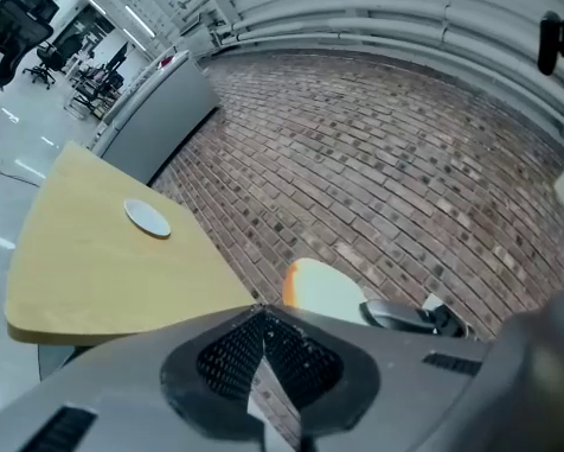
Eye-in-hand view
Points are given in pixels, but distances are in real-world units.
How far off is pixel (267, 266) from pixel (133, 172)? Tell me briefly.
Straight-line distance, pixel (133, 172) to pixel (267, 266): 1531 millimetres.
What distance separates pixel (123, 281) from pixel (132, 304)? Use a full sentence.
Taking depth into account, pixel (123, 281) and pixel (132, 304) are 47 millimetres apart.
What is the direct line distance between pixel (127, 176) and pixel (267, 226)? Use a full sentence.
Pixel (267, 226) lies at a distance from pixel (127, 176) of about 667 millimetres.
